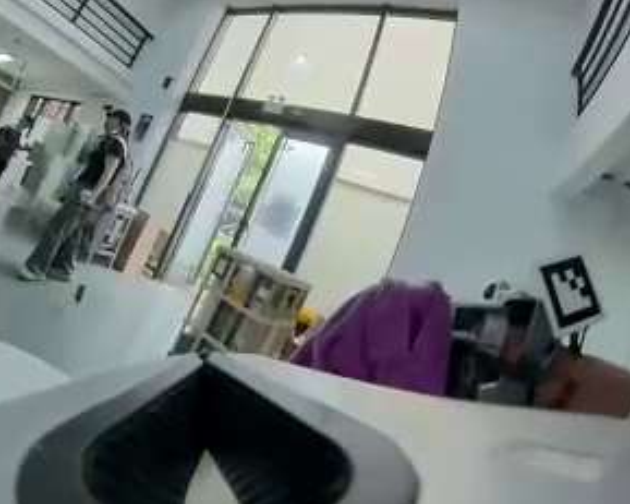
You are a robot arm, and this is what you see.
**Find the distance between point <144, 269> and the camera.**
3.88 m

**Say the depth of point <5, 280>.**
1.69 m

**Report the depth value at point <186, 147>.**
4.24 m

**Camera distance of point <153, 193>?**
4.17 m

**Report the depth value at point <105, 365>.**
1.64 m

